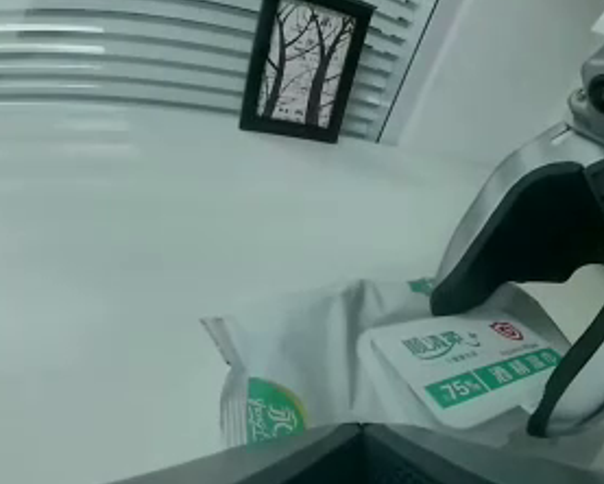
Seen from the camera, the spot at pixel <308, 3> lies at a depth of 0.306 m.
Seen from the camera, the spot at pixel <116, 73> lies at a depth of 0.348 m.
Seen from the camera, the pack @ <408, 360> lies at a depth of 0.126 m.
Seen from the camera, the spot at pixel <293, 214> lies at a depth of 0.264 m.
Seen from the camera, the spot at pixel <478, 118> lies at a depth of 0.459 m.
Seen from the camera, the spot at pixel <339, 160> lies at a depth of 0.368 m.
